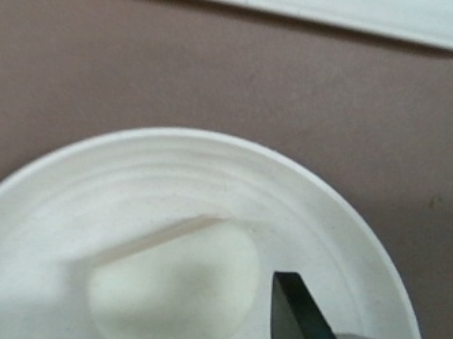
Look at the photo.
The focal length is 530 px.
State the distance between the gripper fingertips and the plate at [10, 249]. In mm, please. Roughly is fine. 59 millimetres
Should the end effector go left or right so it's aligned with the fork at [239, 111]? not in frame
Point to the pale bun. [172, 297]
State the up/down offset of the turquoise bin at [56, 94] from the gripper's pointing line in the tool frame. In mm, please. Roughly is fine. turquoise bin not found
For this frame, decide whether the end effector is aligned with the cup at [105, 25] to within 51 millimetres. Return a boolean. can't see any cup
